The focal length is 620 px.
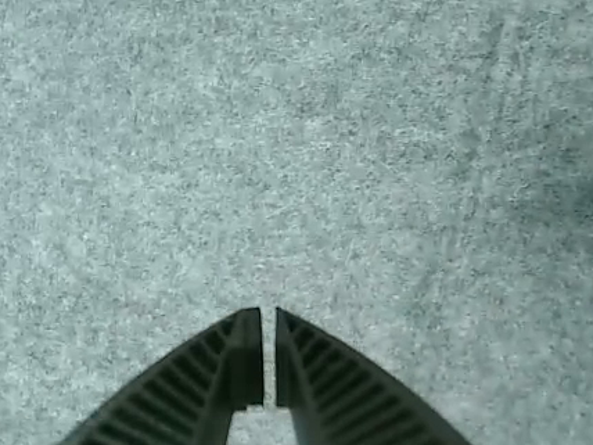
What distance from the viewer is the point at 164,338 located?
265mm

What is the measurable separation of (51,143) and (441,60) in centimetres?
17.3

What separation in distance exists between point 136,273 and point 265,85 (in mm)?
97

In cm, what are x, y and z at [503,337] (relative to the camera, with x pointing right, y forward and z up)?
(7.3, 22.2, -4.1)

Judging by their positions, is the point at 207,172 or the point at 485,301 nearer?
the point at 485,301

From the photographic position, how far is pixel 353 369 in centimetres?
10.9

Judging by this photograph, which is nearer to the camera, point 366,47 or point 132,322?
point 366,47

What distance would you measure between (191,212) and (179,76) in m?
0.057

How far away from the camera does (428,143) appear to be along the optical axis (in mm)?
230

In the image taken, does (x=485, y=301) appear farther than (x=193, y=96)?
No

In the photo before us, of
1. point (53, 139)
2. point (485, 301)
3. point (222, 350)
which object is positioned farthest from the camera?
point (53, 139)

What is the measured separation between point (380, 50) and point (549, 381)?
13.3cm

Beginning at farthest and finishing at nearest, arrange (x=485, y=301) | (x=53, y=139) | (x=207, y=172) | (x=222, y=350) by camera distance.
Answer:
(x=53, y=139), (x=207, y=172), (x=485, y=301), (x=222, y=350)

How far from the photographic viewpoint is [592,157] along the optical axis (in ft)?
0.701

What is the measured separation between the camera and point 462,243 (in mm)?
227

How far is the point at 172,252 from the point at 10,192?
8.8 cm

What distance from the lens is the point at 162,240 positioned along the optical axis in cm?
26.5

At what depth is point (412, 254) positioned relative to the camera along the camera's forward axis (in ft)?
0.763

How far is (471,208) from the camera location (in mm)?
226

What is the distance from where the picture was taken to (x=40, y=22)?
0.928 feet

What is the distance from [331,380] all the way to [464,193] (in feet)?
0.452

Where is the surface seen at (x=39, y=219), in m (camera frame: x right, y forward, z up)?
(-0.117, 0.284, 0.001)

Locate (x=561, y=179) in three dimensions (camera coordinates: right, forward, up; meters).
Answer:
(0.092, 0.217, 0.015)
